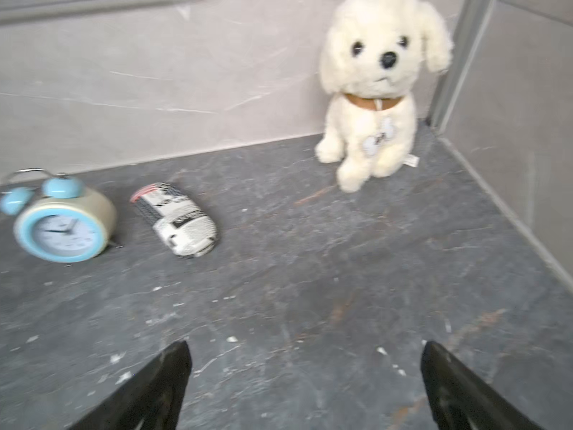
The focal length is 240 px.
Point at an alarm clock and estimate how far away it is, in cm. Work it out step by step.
Position in the image: (64, 223)
Endpoints: (45, 259), (66, 175)
Size in the image = sqrt((66 - 45)^2 + (259 - 175)^2) = 87 px
Physical size: about 10.4 cm
Distance from the camera = focal length * physical size / size in the image = 240 * 10.4 / 87 = 28.7 cm
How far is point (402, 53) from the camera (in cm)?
27.8
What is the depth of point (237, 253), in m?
0.332
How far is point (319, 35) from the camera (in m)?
0.389
